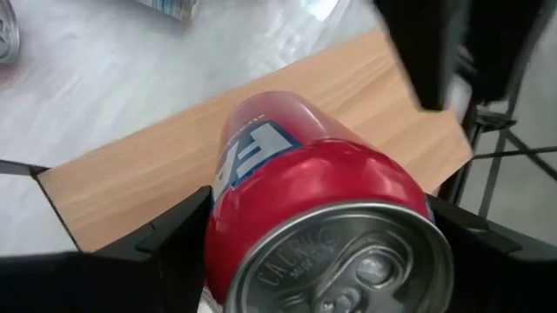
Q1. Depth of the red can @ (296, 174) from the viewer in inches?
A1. Maybe 2.5 inches.

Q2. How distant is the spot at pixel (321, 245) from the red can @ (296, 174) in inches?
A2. roughly 0.7 inches

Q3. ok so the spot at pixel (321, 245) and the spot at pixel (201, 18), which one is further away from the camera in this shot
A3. the spot at pixel (201, 18)

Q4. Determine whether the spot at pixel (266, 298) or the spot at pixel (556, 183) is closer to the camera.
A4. The spot at pixel (266, 298) is in front.

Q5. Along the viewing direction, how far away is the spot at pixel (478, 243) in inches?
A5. Estimated at 2.7 inches.

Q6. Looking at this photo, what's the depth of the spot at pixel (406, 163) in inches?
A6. That's 12.2 inches.

